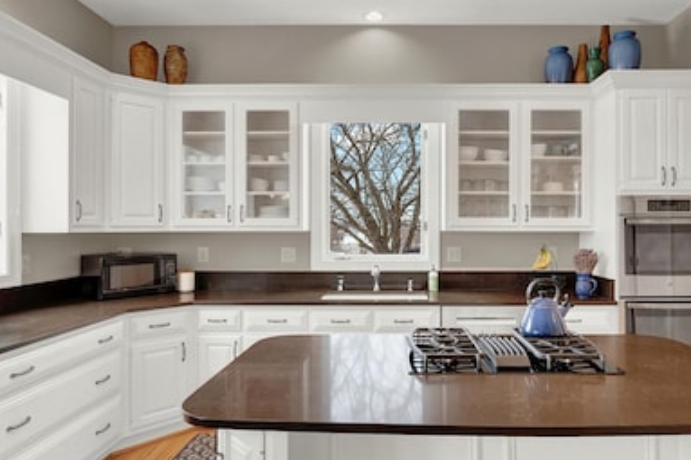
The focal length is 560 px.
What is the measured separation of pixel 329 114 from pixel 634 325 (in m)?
2.49

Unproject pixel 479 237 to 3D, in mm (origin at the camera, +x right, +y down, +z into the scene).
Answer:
(1022, 52, 4156)

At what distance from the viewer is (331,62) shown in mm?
4210

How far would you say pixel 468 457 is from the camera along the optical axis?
164cm

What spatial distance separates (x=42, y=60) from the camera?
308 centimetres

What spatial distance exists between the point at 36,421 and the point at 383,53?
3170mm

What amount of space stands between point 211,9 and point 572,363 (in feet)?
11.0

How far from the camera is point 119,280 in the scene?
3813 millimetres

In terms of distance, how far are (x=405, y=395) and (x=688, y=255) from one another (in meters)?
2.74

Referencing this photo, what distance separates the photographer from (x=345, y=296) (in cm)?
383

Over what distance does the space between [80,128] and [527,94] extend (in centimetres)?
293

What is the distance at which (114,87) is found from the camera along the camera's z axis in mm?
3755

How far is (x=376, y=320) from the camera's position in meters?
3.65

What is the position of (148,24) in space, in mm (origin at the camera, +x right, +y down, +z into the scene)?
(-1476, -1563, 4273)

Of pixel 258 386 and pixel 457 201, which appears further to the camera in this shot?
pixel 457 201

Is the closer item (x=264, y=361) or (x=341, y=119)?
(x=264, y=361)

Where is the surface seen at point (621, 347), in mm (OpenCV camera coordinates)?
(1112, 470, 2170)

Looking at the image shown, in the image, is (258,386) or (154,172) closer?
(258,386)

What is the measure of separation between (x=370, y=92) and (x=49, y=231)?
2.21 metres

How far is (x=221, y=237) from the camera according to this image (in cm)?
430

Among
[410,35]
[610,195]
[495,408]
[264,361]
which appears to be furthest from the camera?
[410,35]

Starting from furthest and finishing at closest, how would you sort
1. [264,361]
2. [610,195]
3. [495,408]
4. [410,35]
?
1. [410,35]
2. [610,195]
3. [264,361]
4. [495,408]

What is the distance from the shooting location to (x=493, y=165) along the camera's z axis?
12.8 ft
